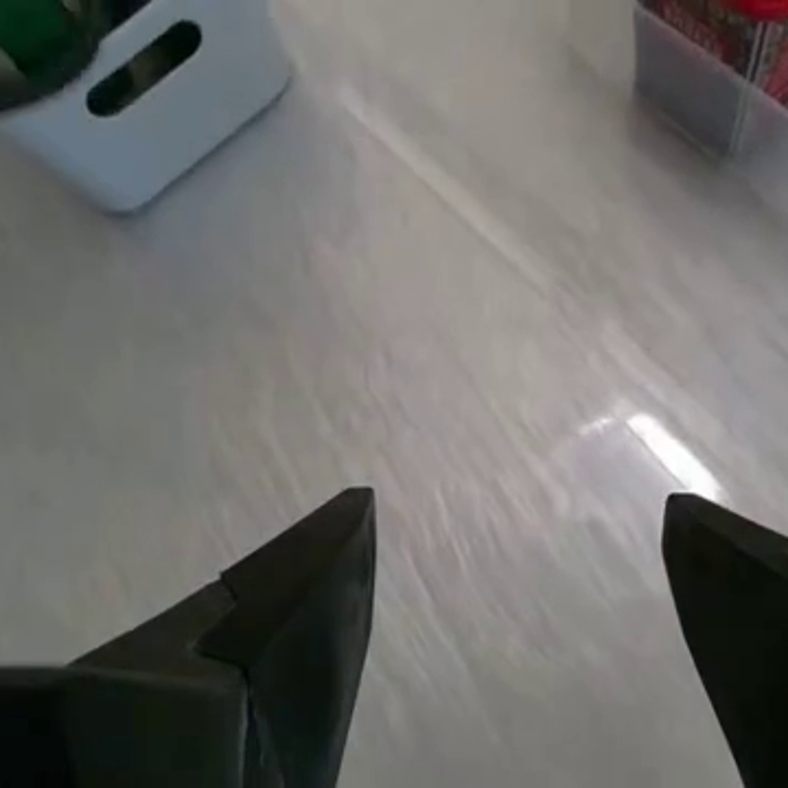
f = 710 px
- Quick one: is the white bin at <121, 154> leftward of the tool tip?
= Yes.
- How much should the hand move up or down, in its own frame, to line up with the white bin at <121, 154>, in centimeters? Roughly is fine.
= up: 5
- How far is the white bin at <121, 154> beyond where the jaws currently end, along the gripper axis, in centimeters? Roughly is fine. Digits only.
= 25
